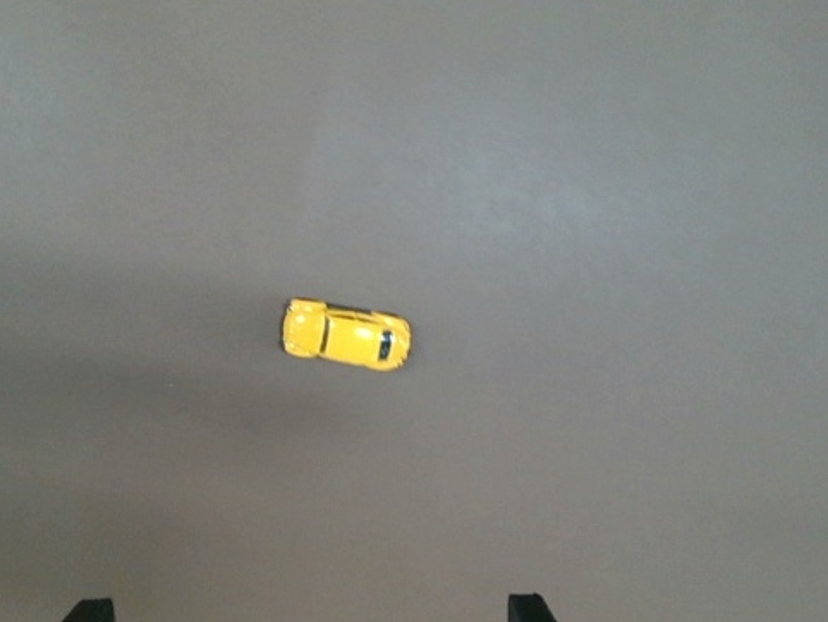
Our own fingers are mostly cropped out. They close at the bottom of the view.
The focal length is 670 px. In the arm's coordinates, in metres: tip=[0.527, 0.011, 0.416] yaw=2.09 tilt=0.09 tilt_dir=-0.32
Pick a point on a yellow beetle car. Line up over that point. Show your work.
Yellow beetle car: at (366, 339)
Spot straight below the gripper: (371, 355)
Error right in the picture ≈ -0.004 m
Error up in the picture ≈ 0.013 m
Picture right, in the arm's axes = (cos(yaw), sin(yaw)) = (cos(2.09), sin(2.09)) = (-0.496, 0.868)
Picture up, in the arm's axes = (-sin(yaw), cos(yaw)) = (-0.868, -0.496)
Move = error right × picture right + error up × picture up = -0.004 × (-0.496, 0.868) + 0.013 × (-0.868, -0.496) = (-0.009, -0.010) m
Goal = tip + move = (0.527, 0.011) + (-0.009, -0.010) = (0.518, 0.001) m
Length of the move = √((-0.009)² + (-0.010)²) = 0.013 m
Lined up to begin with (within 0.02 m)? 0.013 < 0.02, so yes
